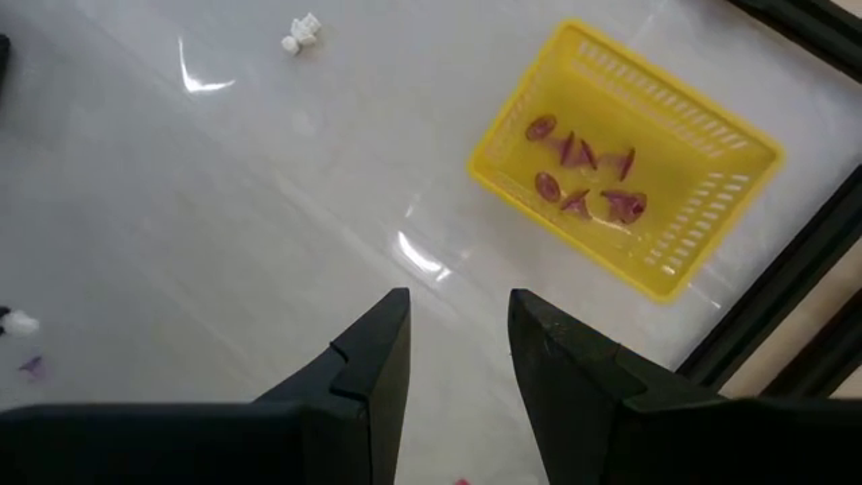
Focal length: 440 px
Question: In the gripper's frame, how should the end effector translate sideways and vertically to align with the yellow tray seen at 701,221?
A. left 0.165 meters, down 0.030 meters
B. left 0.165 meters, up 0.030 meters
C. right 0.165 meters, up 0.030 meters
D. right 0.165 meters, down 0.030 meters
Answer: D

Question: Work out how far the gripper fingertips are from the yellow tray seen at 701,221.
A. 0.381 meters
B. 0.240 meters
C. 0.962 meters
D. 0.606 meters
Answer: B

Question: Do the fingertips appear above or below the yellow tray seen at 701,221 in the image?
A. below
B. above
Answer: A

